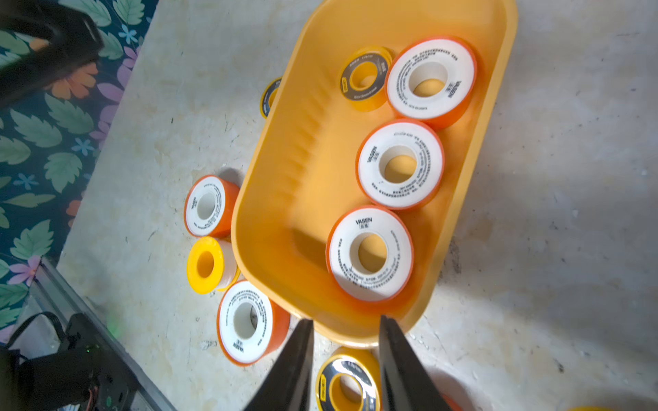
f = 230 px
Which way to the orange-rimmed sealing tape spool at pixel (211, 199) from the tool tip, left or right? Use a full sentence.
In the photo, the orange-rimmed sealing tape spool at pixel (211, 199) is found to the left of the gripper.
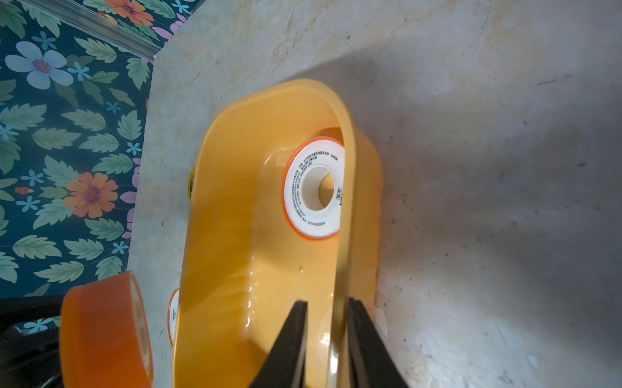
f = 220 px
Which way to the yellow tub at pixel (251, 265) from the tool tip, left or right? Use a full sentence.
In the photo, the yellow tub at pixel (251, 265) is found to the left of the gripper.
